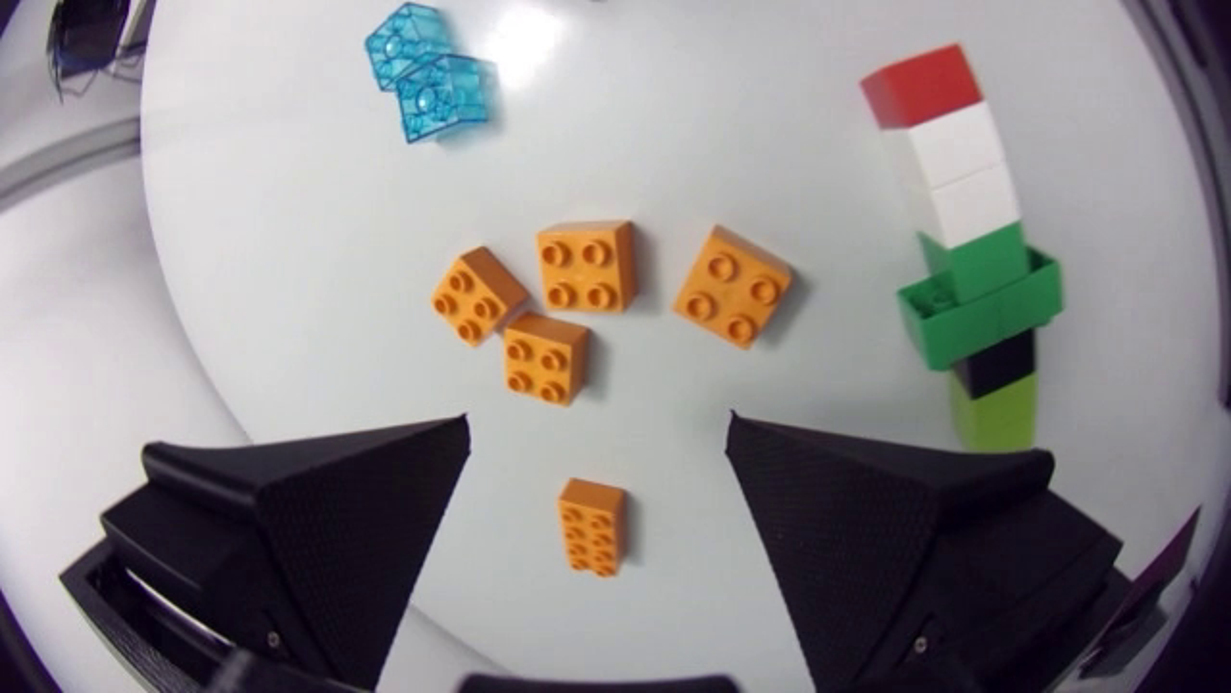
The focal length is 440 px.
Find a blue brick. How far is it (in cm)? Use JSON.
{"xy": [443, 99], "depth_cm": 15.4}
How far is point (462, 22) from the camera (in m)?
0.155
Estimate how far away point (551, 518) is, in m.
0.255
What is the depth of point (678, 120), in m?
0.144
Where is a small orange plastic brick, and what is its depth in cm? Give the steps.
Location: (737, 282)
Opposite edges: (712, 329), (756, 246)
Size in pixels = √((756 - 712)² + (329 - 246)²) = 94 px
True size ≈ 3.3 cm
Depth = focal length × true size / size in pixels = 440 × 3.3 / 94 = 15.4 cm
